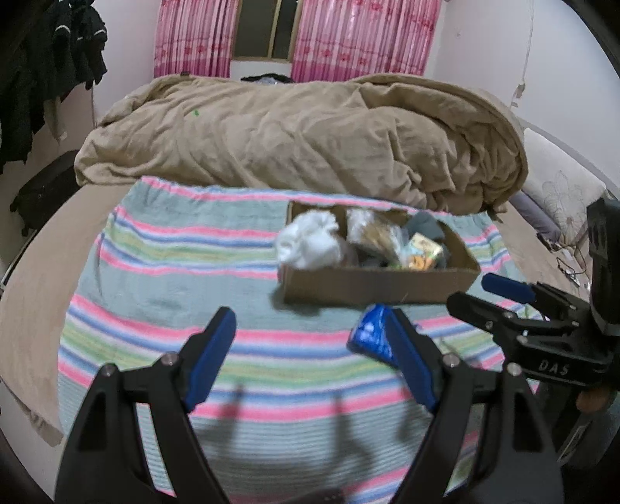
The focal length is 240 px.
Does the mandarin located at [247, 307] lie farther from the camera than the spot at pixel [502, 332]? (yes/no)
I don't see any mandarin in this image.
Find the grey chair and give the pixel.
This image doesn't seem to have a grey chair in it.
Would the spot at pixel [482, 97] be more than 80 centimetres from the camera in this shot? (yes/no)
no
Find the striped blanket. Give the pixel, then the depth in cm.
[174, 271], 27 centimetres
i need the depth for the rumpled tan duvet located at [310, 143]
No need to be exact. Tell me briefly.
About 43 centimetres.
